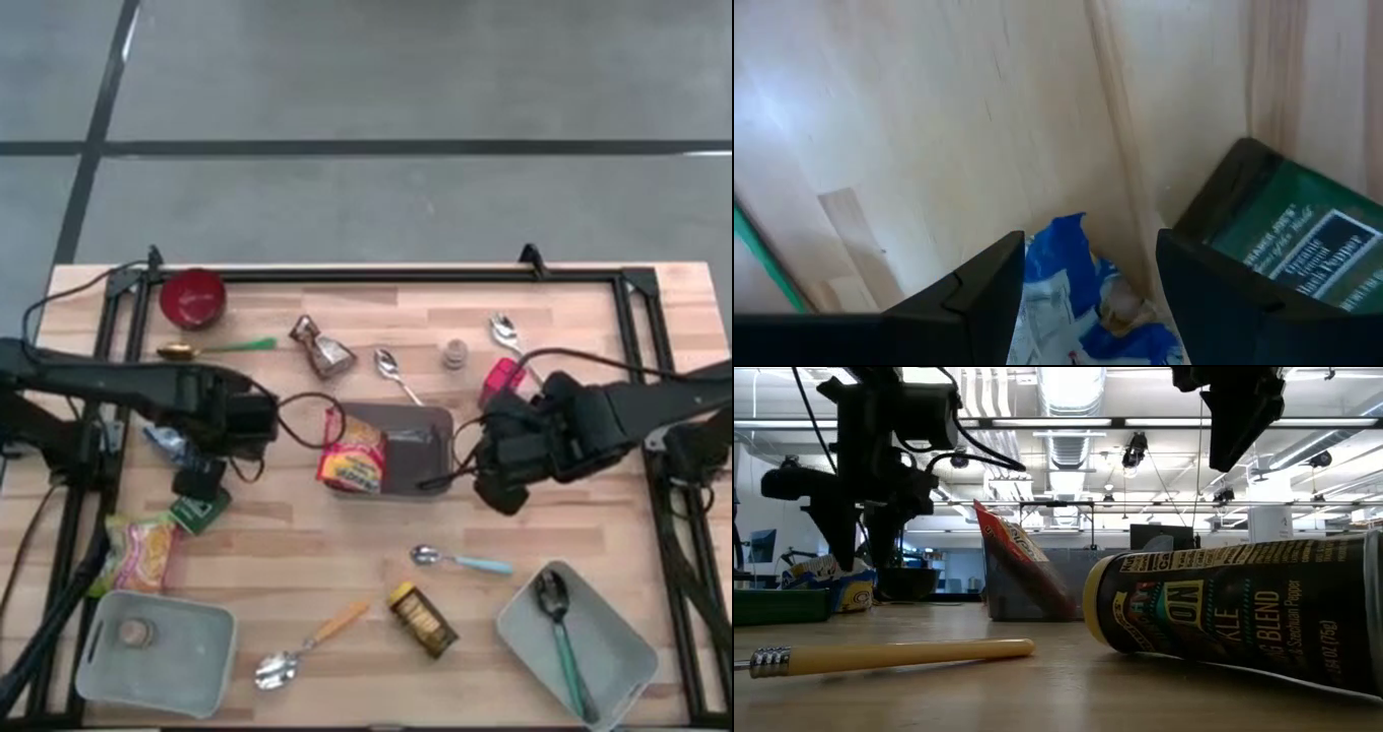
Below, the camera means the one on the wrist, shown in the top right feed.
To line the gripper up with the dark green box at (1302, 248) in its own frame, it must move 1 centimetre down.
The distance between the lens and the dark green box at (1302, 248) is 13 centimetres.
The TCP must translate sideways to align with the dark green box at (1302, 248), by 8 centimetres to the right.
